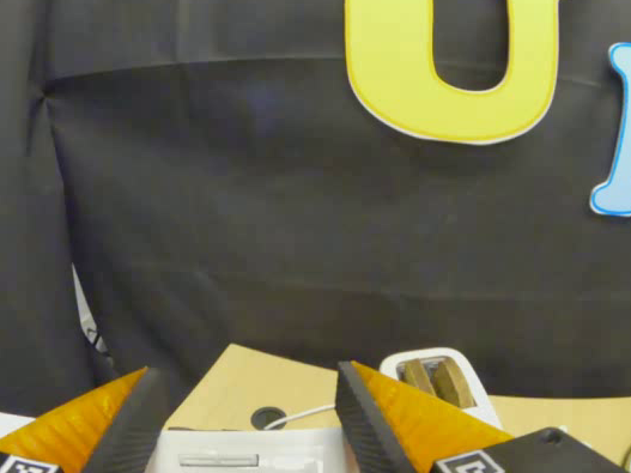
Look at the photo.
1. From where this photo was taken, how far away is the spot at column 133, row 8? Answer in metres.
0.486 metres
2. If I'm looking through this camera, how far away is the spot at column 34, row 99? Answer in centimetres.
54.1 centimetres
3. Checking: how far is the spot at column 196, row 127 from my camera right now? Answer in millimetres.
571 millimetres
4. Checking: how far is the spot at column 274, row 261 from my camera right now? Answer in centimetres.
64.7 centimetres
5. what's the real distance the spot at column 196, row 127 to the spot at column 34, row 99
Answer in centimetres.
35.7 centimetres
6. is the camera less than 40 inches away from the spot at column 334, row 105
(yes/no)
yes
